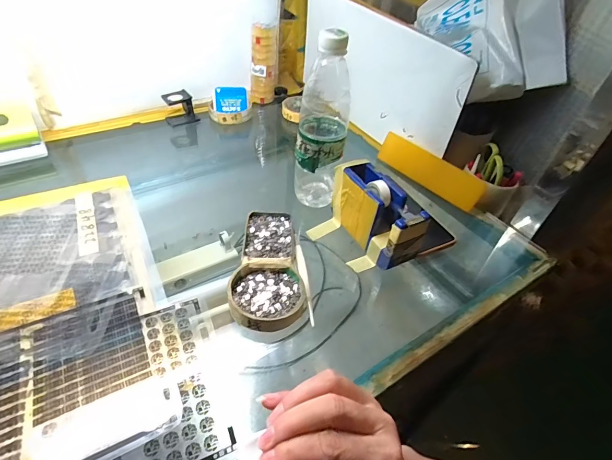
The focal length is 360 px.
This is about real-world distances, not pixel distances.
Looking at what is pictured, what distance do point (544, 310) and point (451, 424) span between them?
469 mm

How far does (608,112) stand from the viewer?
41.3 centimetres

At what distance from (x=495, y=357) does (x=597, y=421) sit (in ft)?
1.551

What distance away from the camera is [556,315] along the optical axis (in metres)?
1.140

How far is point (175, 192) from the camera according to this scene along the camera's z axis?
0.795 meters

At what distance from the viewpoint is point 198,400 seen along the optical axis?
308 mm

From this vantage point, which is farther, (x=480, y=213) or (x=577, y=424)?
(x=577, y=424)

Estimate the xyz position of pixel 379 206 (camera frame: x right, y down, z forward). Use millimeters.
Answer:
(85, -28, 415)

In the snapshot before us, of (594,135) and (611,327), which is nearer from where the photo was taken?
(594,135)

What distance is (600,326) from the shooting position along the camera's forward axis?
1266 millimetres

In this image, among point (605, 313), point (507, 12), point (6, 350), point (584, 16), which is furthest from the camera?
point (605, 313)

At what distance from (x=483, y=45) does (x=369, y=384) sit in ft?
1.591

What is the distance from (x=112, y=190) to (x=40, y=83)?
24.9cm

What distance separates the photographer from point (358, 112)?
71.1 cm

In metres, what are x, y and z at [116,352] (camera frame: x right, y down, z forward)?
(-0.179, 0.115, 0.336)

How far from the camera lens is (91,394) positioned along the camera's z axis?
0.306 m

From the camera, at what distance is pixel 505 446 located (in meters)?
1.045

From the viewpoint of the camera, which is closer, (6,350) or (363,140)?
(6,350)

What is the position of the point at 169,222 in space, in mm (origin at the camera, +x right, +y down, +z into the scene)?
(-276, -15, 724)

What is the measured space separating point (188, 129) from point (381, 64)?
39.1 cm

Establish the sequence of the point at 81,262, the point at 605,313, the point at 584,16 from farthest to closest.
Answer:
the point at 605,313, the point at 584,16, the point at 81,262

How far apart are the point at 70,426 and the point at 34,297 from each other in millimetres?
154

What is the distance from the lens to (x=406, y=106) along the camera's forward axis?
1.999 ft
